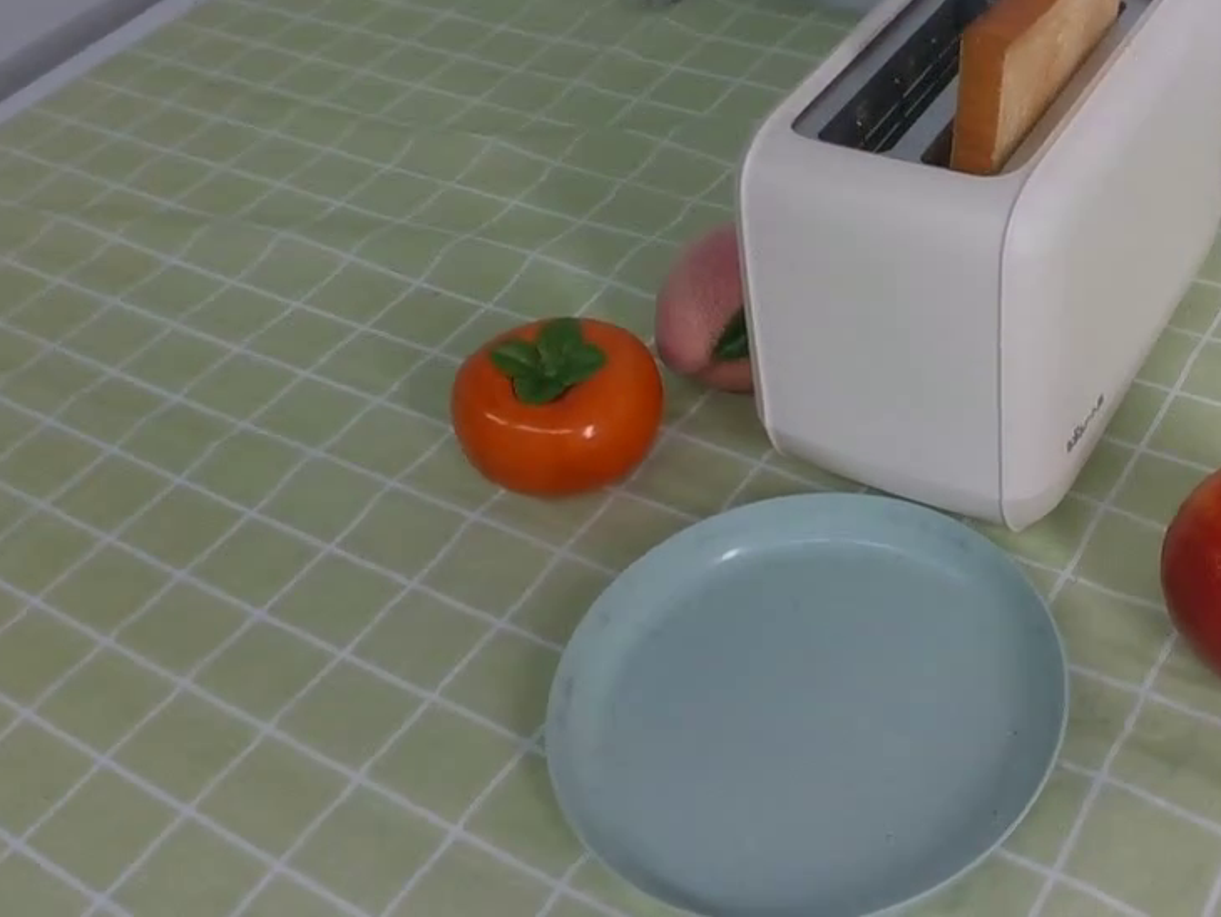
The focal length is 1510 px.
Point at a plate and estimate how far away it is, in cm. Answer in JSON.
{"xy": [813, 685], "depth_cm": 56.2}
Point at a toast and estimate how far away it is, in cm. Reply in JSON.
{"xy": [1029, 40], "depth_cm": 50.0}
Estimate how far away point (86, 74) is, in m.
1.066
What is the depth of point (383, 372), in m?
0.752
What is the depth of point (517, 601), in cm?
62.0
